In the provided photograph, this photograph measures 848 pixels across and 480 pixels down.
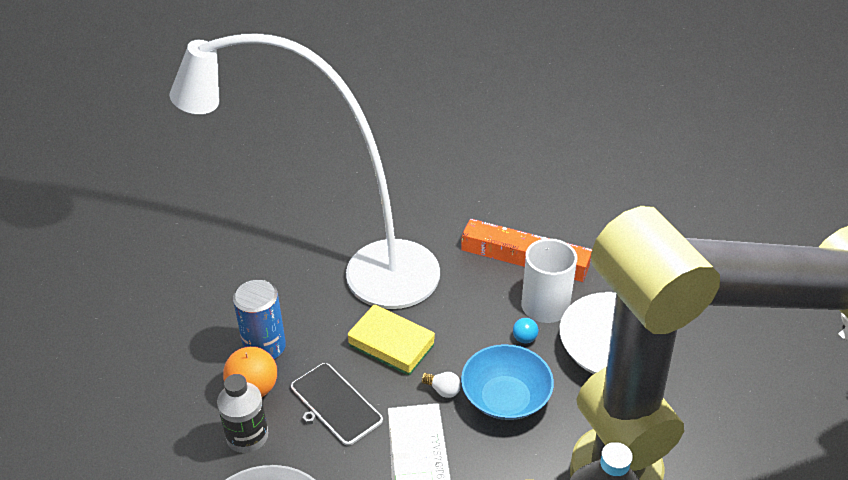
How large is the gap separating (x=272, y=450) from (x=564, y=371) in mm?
453

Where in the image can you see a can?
(260, 317)

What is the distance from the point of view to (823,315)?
5.019 ft

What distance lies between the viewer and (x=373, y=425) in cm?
136.9

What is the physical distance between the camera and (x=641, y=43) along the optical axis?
6.983ft

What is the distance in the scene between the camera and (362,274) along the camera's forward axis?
1578mm

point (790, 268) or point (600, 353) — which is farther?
point (600, 353)

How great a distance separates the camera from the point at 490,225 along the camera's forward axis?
163.5cm

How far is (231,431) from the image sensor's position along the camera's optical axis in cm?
131.4

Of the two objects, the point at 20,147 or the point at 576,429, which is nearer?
the point at 576,429

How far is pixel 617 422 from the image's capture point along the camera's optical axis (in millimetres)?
1174

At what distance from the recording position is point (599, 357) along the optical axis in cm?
146.4

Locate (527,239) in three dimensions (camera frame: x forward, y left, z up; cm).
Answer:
(160.9, -17.6, 0.1)

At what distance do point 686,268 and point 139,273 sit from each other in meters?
0.99

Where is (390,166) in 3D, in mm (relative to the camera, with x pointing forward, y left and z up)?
(1814, 64, 141)

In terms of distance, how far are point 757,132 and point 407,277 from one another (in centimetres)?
80.8

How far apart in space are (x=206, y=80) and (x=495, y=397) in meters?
0.62

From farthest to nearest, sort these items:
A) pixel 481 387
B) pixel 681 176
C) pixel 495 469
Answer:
pixel 681 176 > pixel 481 387 > pixel 495 469

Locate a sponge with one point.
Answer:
(391, 339)
